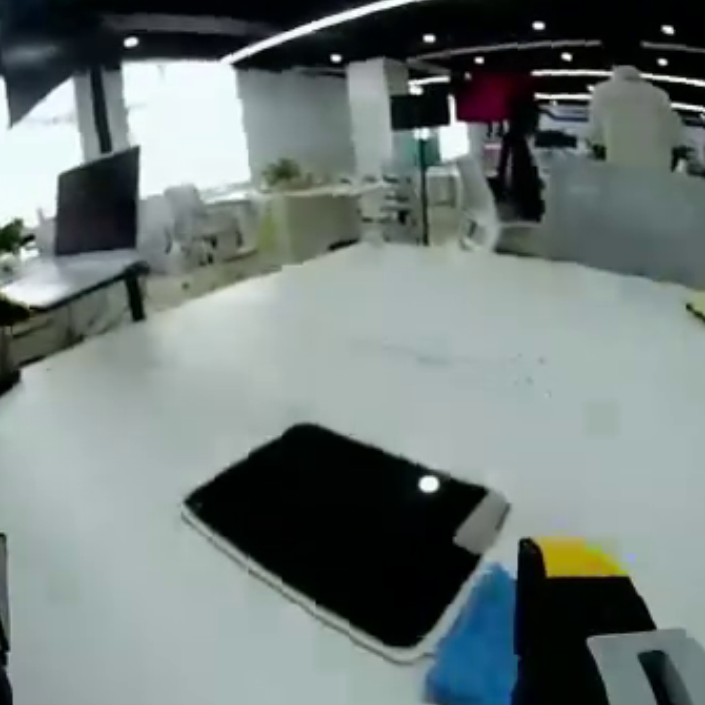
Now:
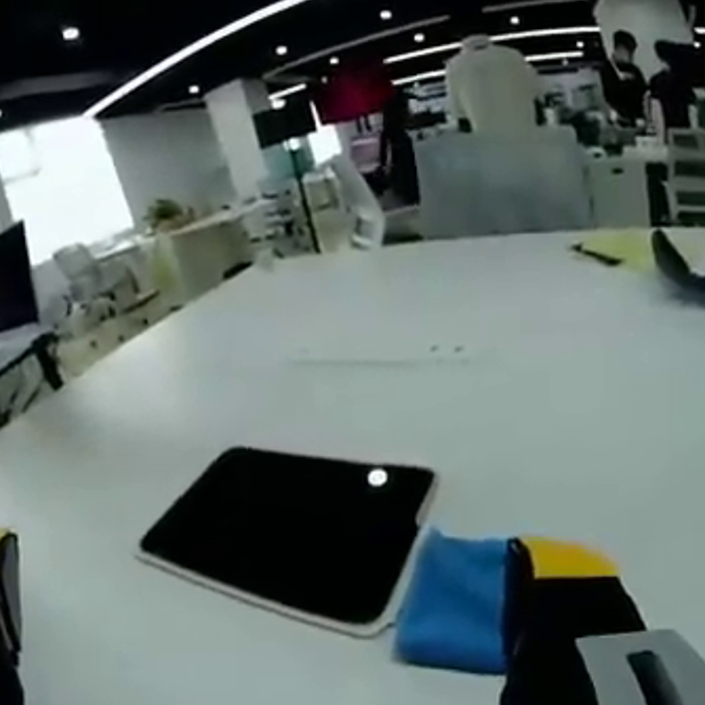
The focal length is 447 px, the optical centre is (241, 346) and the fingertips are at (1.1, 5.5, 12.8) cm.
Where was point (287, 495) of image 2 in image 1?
[348, 486]
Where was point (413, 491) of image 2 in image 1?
[459, 505]
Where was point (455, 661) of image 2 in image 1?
out of view
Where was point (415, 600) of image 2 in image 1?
[460, 637]
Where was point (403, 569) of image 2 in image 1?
[453, 599]
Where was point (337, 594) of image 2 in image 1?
[377, 607]
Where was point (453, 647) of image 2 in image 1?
[488, 698]
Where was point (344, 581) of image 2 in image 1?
[385, 595]
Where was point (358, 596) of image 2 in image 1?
[399, 615]
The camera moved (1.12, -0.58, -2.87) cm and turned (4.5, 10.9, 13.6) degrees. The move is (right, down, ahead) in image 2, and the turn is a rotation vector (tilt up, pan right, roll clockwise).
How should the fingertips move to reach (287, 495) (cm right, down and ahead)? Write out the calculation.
Same point in image 1: (348, 486)
Lens distortion: too large to triangulate
Depth ≈ 37.9 cm
Right of the camera ≈ 4.1 cm
Down from the camera ≈ 13.2 cm
Offset = (right, down, depth) - fingertips = (4.1, 13.2, 37.9) - (1.1, 5.5, 12.8) = (3.0, 7.7, 25.1) cm
Is that point where the fingertips would close? no
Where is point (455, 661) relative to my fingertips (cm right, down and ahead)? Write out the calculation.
Same point in image 1: out of view, so can't triangulate
Depth ≈ 18.5 cm
Right of the camera ≈ 12.2 cm
Down from the camera ≈ 18.0 cm
Offset = (right, down, depth) - fingertips = (12.2, 18.0, 18.5) - (1.1, 5.5, 12.8) = (11.1, 12.5, 5.7) cm
Is that point where the fingertips would close? no
